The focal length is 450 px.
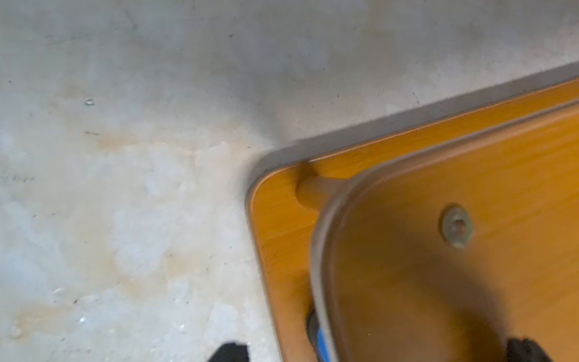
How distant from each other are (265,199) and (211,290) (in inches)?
1.76

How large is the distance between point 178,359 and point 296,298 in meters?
0.055

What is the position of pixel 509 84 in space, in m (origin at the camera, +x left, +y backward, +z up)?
(-0.139, -0.255, 0.056)

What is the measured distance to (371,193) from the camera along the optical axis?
0.282 ft

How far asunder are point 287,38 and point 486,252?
0.556 ft

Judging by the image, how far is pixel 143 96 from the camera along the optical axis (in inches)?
8.69

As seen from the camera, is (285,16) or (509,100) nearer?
(285,16)

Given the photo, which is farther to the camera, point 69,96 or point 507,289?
point 69,96

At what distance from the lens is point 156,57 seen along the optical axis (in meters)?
0.221

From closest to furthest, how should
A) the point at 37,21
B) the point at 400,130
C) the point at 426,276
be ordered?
the point at 426,276
the point at 37,21
the point at 400,130

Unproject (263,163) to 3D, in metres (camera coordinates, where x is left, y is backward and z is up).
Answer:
(0.011, -0.230, 0.009)

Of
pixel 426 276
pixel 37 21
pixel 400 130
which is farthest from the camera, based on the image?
pixel 400 130

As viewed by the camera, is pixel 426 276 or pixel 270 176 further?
pixel 270 176

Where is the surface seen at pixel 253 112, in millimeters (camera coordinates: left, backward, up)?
(16, -229, 33)

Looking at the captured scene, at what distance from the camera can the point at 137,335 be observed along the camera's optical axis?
0.731 ft

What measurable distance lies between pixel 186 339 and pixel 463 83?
0.627ft

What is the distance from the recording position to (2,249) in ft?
0.702

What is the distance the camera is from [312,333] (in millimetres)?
226

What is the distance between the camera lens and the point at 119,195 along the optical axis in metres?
0.220

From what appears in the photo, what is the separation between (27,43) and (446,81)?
8.08 inches

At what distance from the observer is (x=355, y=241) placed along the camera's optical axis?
8.6 centimetres

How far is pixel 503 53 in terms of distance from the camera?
0.835ft

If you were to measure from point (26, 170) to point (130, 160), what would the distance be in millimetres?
38
